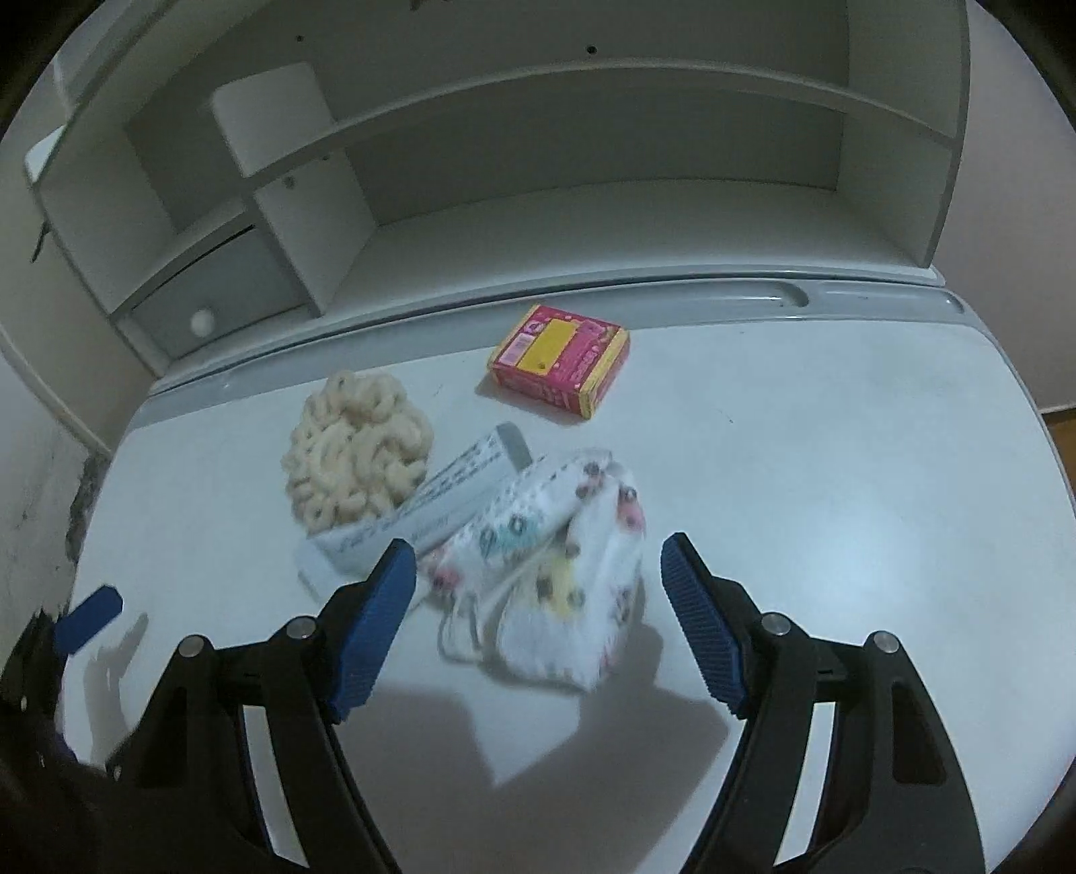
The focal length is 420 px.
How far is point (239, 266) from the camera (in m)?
0.236
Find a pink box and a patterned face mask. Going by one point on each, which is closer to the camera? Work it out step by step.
Pink box: pixel (559, 362), depth ≈ 17.4 cm
Patterned face mask: pixel (571, 572), depth ≈ 11.9 cm
Depths: 11.9 < 17.4
Answer: patterned face mask
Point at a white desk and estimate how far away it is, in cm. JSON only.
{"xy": [841, 483], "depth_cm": 13.6}
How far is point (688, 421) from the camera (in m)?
0.167
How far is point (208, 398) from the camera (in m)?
0.253
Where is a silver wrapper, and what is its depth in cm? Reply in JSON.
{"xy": [438, 503], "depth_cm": 15.4}
